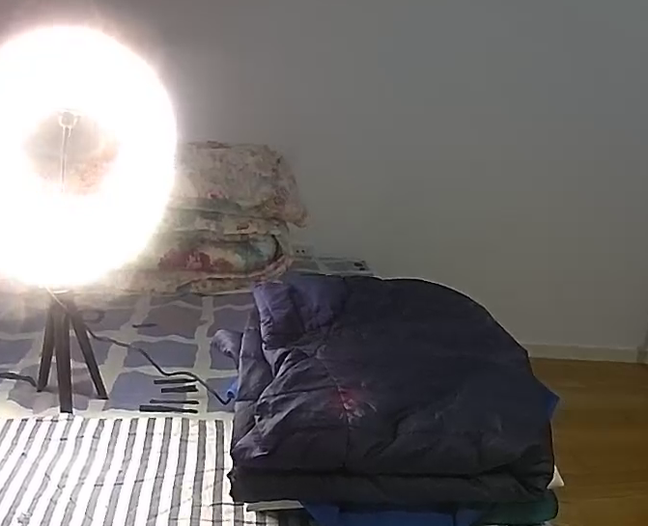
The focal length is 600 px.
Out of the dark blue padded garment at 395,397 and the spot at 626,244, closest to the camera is the dark blue padded garment at 395,397.
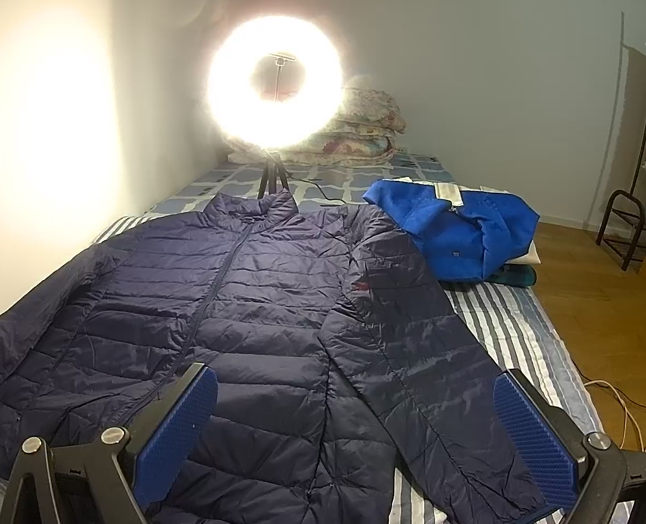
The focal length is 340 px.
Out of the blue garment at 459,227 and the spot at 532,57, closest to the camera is the blue garment at 459,227.
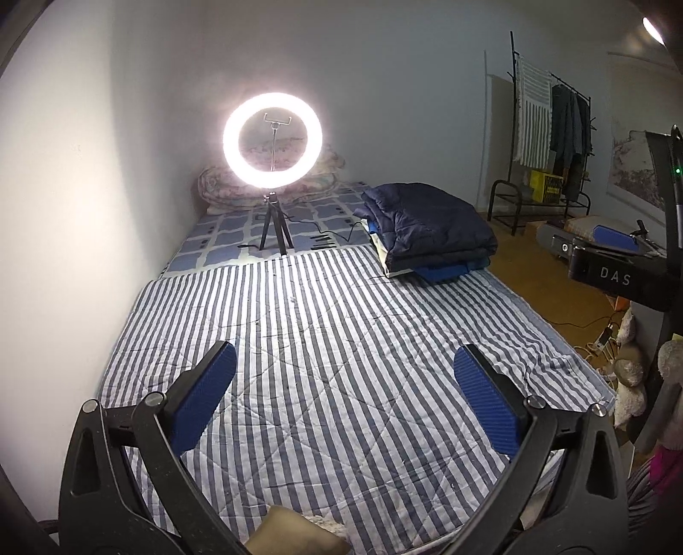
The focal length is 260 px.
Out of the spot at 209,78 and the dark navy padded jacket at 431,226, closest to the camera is the dark navy padded jacket at 431,226.
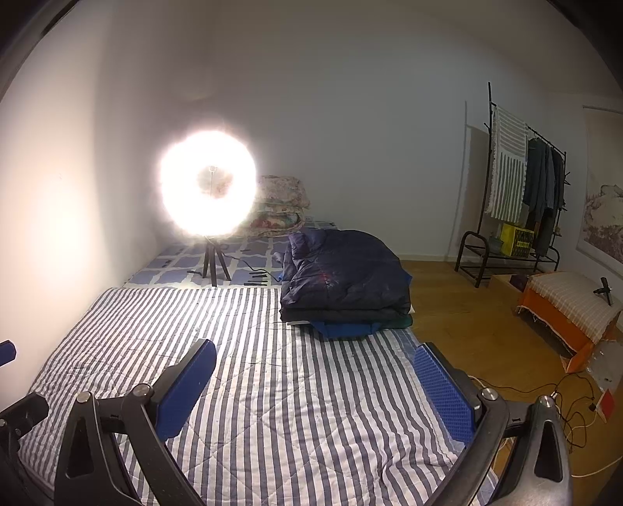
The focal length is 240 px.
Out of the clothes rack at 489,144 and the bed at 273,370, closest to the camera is the bed.
